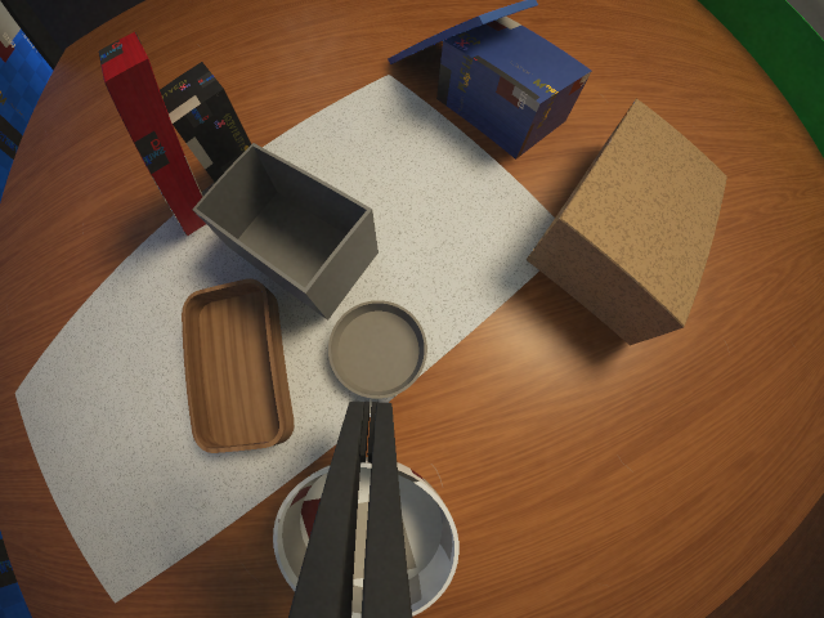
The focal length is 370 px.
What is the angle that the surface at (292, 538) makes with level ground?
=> Approximately 86 degrees.
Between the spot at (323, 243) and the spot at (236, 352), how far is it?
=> Approximately 0.092 meters.
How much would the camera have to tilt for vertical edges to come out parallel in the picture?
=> Approximately 75 degrees.
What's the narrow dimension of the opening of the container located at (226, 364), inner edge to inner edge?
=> Approximately 0.056 meters.
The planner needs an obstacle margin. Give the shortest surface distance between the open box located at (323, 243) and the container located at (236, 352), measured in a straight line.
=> Approximately 0.007 meters.
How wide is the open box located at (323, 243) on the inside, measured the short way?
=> Approximately 0.051 meters.
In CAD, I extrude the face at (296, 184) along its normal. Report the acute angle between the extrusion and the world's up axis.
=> Approximately 90 degrees.
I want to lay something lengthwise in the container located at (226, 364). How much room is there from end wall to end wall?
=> Approximately 0.096 meters.
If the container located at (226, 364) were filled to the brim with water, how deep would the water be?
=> Approximately 0.019 meters.
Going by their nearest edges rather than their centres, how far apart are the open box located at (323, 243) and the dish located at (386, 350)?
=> Approximately 0.008 meters.
